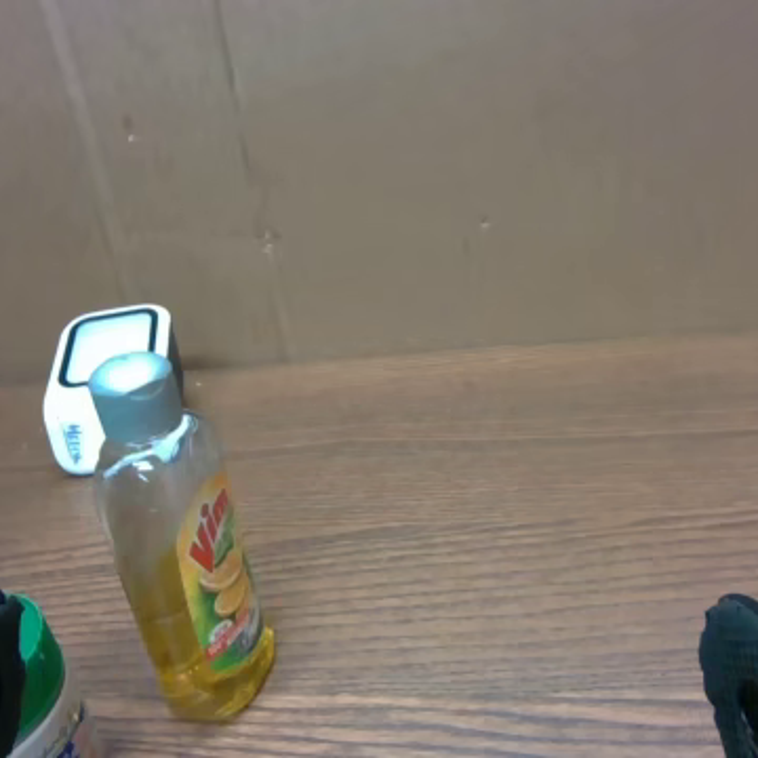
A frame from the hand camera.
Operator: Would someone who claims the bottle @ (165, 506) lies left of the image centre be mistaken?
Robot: no
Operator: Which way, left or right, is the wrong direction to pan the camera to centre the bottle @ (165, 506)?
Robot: right
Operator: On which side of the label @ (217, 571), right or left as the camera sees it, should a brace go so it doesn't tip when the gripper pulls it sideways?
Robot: right
